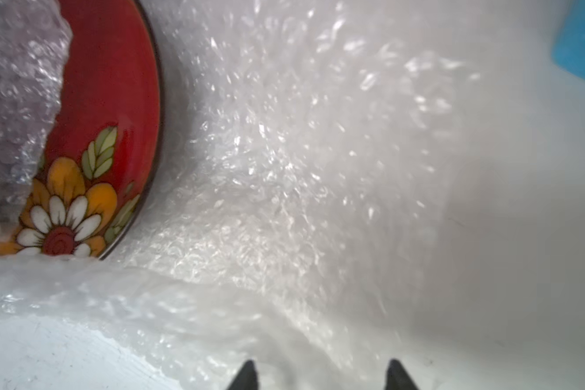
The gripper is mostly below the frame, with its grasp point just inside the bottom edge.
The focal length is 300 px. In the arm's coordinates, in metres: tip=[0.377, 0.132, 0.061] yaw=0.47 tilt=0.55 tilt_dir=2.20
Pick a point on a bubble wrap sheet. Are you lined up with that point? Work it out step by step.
Bubble wrap sheet: at (13, 66)
Spot straight below the gripper: (332, 329)
Error right in the picture ~ -0.158 m
Error up in the picture ~ 0.117 m
Picture right, in the arm's axes = (cos(yaw), sin(yaw)) = (cos(0.47), sin(0.47)) = (0.892, 0.453)
Picture up, in the arm's axes = (-sin(yaw), cos(yaw)) = (-0.453, 0.892)
Move = error right * picture right + error up * picture up = -0.158 * (0.892, 0.453) + 0.117 * (-0.453, 0.892) = (-0.194, 0.033) m
Target = tip + move = (0.377, 0.132) + (-0.194, 0.033) = (0.183, 0.165) m
Length of the move = sqrt((-0.194)**2 + 0.033**2) = 0.197 m
Lined up (within 0.02 m)? 0.197 >= 0.02, so no
